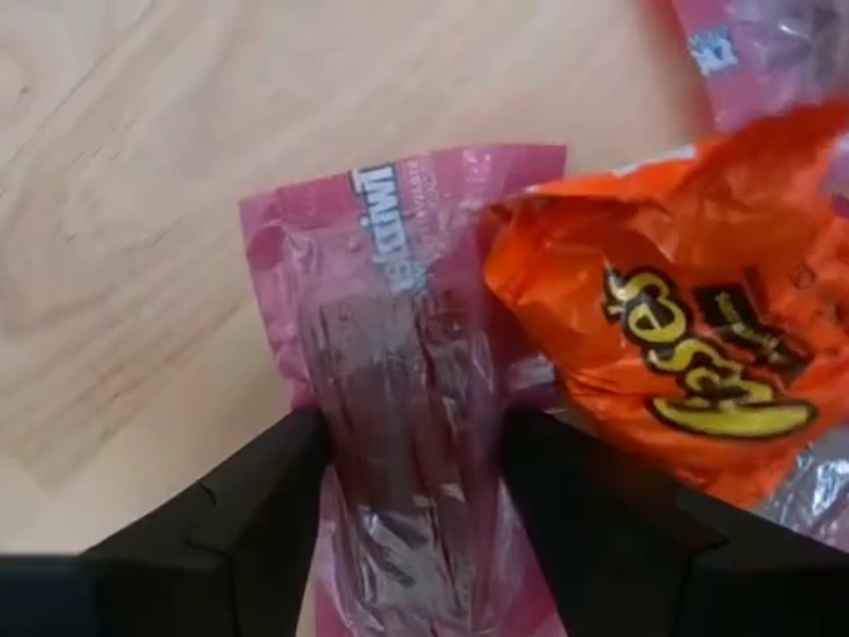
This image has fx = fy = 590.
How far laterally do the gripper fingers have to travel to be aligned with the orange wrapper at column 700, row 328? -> 3.3 cm to the right
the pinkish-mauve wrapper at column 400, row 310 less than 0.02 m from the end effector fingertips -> No
